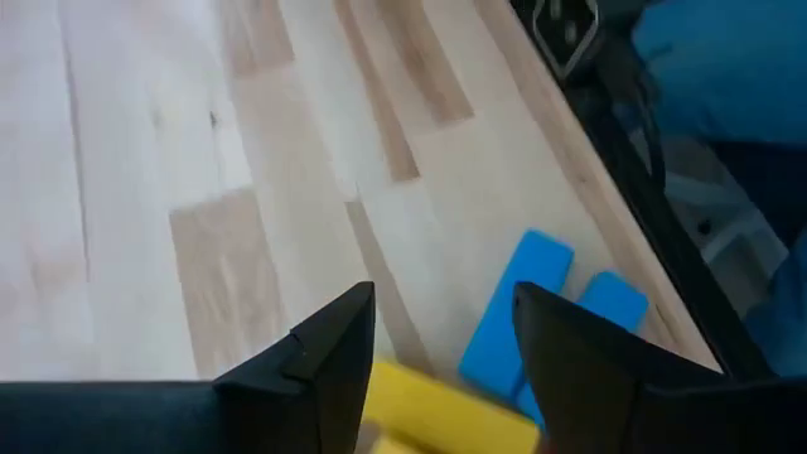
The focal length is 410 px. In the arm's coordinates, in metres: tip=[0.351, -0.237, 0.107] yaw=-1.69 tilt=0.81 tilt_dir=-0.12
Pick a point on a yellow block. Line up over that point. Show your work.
Yellow block: pixel (419, 409)
Going straight down, the gripper lands at: (430, 357)
Error right in the image ~ -0.005 m
Error up in the image ~ -0.023 m
Image right, in the arm's axes = (cos(yaw), sin(yaw)) = (cos(-1.69), sin(-1.69)) = (-0.119, -0.993)
Image up, in the arm's axes = (-sin(yaw), cos(yaw)) = (0.993, -0.119)
Move = error right * image right + error up * image up = -0.005 * (-0.119, -0.993) + (-0.023) * (0.993, -0.119) = (-0.022, 0.008) m
Target = tip + move = (0.351, -0.237) + (-0.022, 0.008) = (0.329, -0.229) m
Distance to move = sqrt((-0.022)**2 + 0.008**2) = 0.023 m
Lined up before the move (within 0.02 m)? 0.023 >= 0.02, so no
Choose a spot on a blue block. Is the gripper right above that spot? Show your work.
Blue block: pixel (492, 367)
Going straight down, the gripper lands at: (430, 357)
Error right in the image ~ 0.026 m
Error up in the image ~ -0.006 m
Image right, in the arm's axes = (cos(yaw), sin(yaw)) = (cos(-1.69), sin(-1.69)) = (-0.119, -0.993)
Image up, in the arm's axes = (-sin(yaw), cos(yaw)) = (0.993, -0.119)
Move = error right * image right + error up * image up = 0.026 * (-0.119, -0.993) + (-0.006) * (0.993, -0.119) = (-0.009, -0.025) m
Target = tip + move = (0.351, -0.237) + (-0.009, -0.025) = (0.342, -0.262) m
Distance to move = sqrt((-0.009)**2 + (-0.025)**2) = 0.027 m
Lined up (within 0.02 m)? 0.027 >= 0.02, so no
